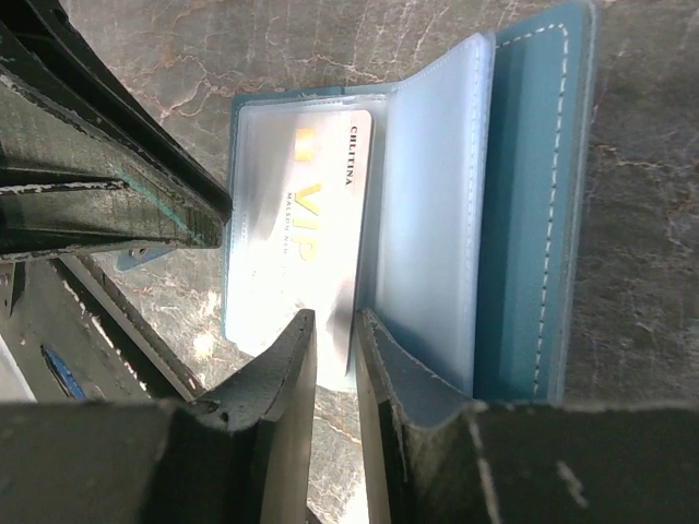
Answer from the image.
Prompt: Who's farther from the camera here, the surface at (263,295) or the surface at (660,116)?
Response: the surface at (263,295)

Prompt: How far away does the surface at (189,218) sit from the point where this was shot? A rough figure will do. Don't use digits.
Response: sixteen centimetres

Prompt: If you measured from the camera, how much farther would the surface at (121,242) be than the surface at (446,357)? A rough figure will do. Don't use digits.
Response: four centimetres

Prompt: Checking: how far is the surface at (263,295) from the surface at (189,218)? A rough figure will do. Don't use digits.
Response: four centimetres

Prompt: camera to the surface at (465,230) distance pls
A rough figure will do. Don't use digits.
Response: ten centimetres

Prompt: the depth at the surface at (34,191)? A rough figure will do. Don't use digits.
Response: fourteen centimetres

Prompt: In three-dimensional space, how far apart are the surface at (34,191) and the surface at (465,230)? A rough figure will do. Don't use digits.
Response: thirteen centimetres

